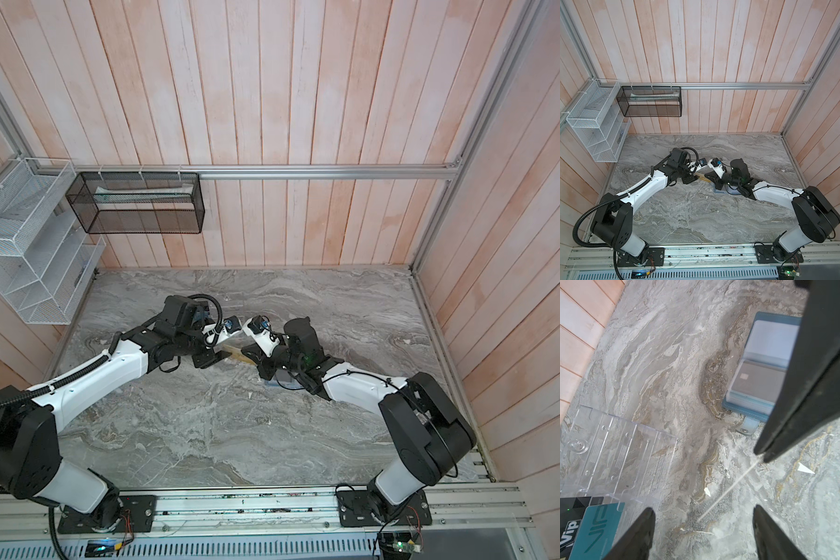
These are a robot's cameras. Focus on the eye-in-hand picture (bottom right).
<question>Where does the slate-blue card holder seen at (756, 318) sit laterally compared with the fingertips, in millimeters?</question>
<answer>91 millimeters to the right</answer>
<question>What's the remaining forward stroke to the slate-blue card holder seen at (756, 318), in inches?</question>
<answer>9.2 inches</answer>
